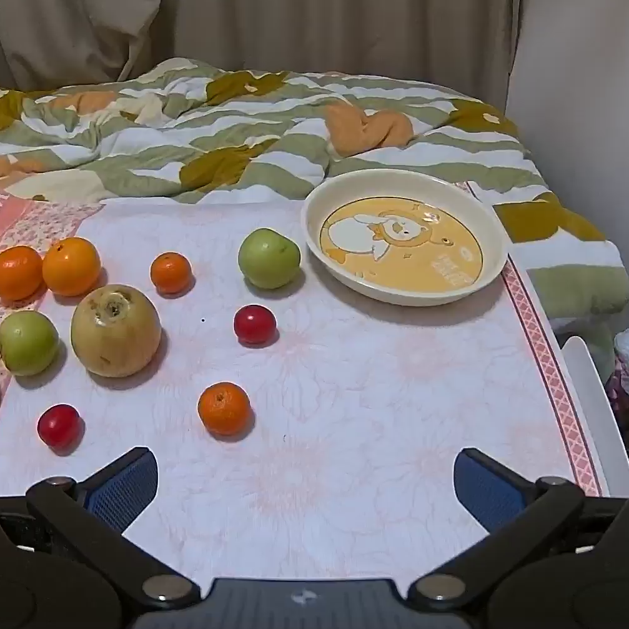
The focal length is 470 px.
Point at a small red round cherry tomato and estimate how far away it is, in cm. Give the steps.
Position in the image: (255, 325)
Opposite edges: (233, 324), (276, 324)
Size in the image = 276 − 233 = 43 px
Real size ≈ 3.4 cm
Depth = focal length × real size / size in the image = 470 × 3.4 / 43 = 37.2 cm
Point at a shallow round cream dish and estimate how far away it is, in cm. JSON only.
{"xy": [405, 238], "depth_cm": 45.5}
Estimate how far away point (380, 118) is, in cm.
97.7
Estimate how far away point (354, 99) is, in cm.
111.9
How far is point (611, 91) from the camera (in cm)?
75.6
